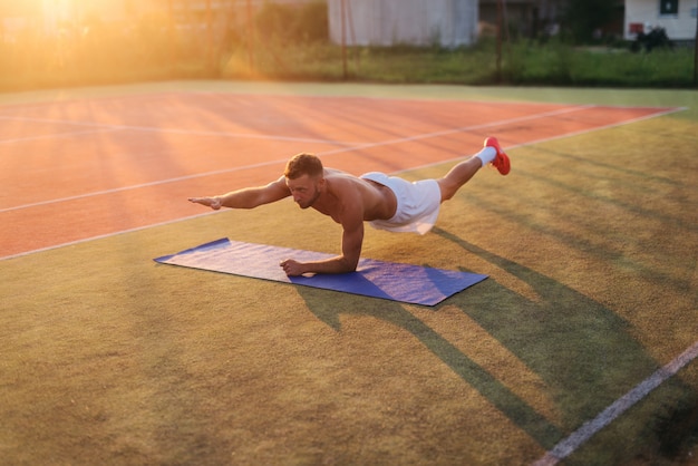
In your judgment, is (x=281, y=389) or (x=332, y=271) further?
(x=332, y=271)

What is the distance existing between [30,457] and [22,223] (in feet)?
13.9

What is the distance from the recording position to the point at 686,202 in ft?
22.1

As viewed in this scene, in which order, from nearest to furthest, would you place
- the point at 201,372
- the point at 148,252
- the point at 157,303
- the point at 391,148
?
1. the point at 201,372
2. the point at 157,303
3. the point at 148,252
4. the point at 391,148

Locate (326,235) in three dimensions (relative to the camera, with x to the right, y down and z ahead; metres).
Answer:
(-0.16, 0.02, 6.16)

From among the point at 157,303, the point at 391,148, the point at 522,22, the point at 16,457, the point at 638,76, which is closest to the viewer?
the point at 16,457

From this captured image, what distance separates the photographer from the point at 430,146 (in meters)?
10.3

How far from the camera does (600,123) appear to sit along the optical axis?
11719 millimetres

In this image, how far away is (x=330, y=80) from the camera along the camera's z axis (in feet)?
69.7

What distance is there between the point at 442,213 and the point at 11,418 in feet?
13.1

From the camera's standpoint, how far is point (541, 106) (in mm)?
14195

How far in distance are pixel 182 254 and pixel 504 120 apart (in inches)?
304

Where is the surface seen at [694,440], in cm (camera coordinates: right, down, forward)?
(120, 72, 309)

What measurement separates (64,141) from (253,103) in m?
5.04

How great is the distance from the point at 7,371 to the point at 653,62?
16.2 metres

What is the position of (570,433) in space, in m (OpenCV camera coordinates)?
(0.78, 0.70, 3.12)

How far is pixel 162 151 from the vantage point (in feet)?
35.5

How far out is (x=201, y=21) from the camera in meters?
36.1

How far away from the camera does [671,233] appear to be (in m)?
5.84

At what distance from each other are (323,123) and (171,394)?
979 cm

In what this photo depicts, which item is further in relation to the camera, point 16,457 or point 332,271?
point 332,271

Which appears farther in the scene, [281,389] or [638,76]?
[638,76]

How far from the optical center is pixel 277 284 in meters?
4.99
